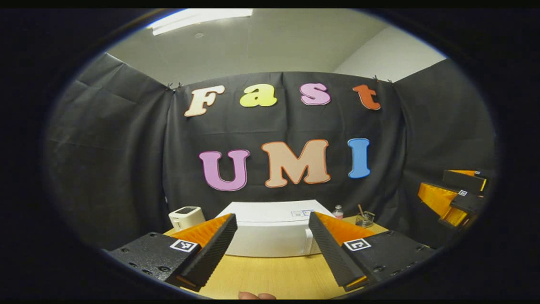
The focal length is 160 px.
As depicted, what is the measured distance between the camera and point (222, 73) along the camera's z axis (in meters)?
1.624

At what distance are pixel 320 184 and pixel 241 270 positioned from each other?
57.2 centimetres

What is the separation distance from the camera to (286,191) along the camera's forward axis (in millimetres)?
719

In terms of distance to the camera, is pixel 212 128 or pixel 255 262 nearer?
pixel 255 262

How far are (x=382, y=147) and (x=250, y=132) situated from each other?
2.298 feet

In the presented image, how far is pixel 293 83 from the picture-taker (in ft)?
2.493

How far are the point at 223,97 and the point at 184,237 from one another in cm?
83.8

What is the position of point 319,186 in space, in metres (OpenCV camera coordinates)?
(0.250, 0.196, 0.713)

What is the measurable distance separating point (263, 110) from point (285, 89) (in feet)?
0.603

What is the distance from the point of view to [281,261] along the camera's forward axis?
319mm

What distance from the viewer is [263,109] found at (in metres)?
0.764

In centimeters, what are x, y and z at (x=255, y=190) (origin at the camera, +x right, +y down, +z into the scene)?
(-7.1, 21.6, 72.6)

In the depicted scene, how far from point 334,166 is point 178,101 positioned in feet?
3.318

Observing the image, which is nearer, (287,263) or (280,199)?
(287,263)

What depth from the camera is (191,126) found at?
769 millimetres

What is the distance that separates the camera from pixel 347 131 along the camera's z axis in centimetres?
71.9

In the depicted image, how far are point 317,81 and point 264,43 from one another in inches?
42.45

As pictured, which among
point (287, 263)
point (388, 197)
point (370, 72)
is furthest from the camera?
point (370, 72)

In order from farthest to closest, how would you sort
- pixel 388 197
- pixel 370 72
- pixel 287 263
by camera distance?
pixel 370 72, pixel 388 197, pixel 287 263

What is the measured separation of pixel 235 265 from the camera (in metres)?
0.303

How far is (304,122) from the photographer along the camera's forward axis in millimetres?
740

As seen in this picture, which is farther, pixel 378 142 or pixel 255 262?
pixel 378 142

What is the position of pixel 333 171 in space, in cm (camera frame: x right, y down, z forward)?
(32.2, 11.2, 71.3)
